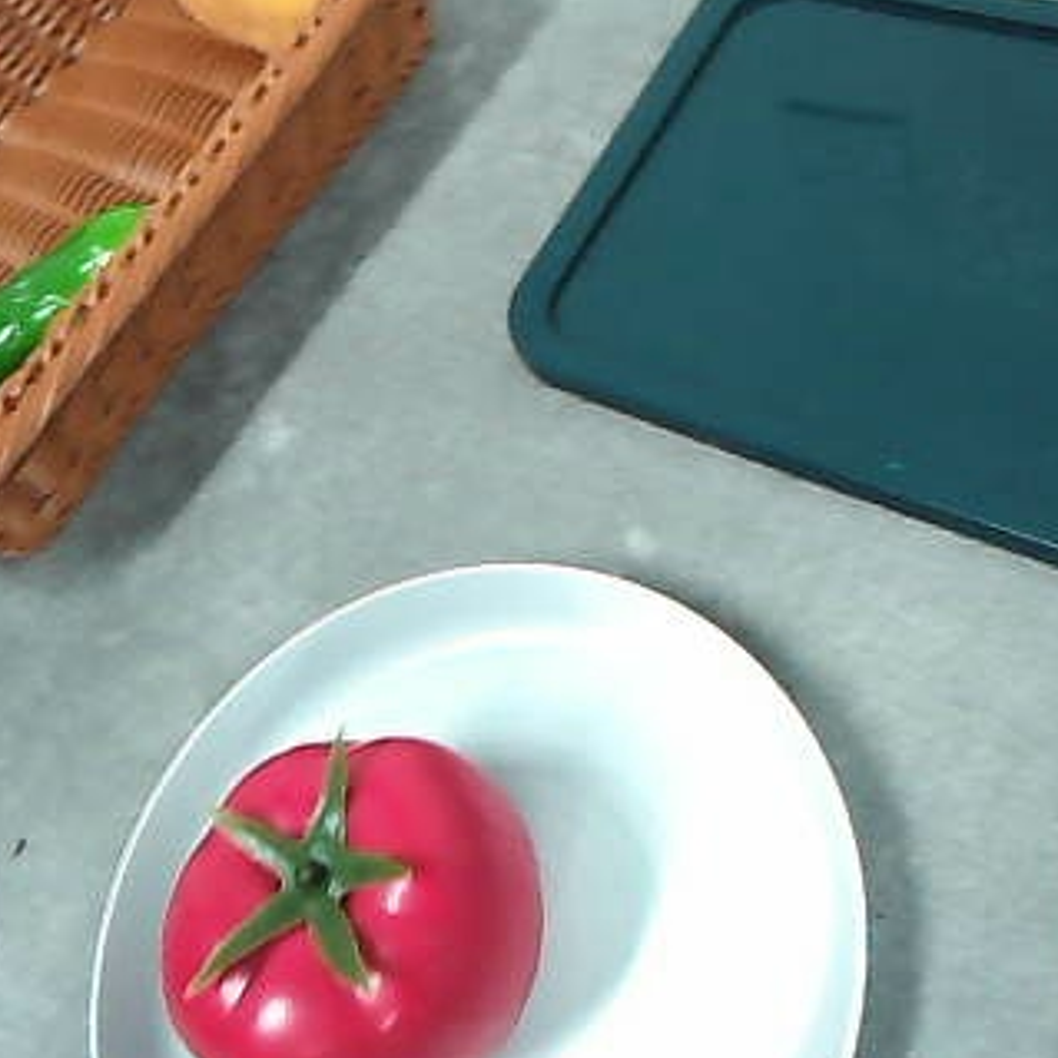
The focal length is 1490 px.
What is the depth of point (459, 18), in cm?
51.0
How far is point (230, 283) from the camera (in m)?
0.471
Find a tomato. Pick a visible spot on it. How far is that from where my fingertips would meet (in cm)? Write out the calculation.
Where the fingertips would meet: at (545, 875), depth ≈ 12.3 cm
Tomato: at (356, 910), depth ≈ 30.1 cm
Ahead = object depth - fingertip depth = 30.1 - 12.3 = 17.8 cm
Right of the fingertips ≈ -3.7 cm
Down from the fingertips ≈ 5.0 cm
Distance = √(ahead² + right² + down²) = √(17.8² + (-3.7)² + 5.0²) = 18.9 cm
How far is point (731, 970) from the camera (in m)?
0.327
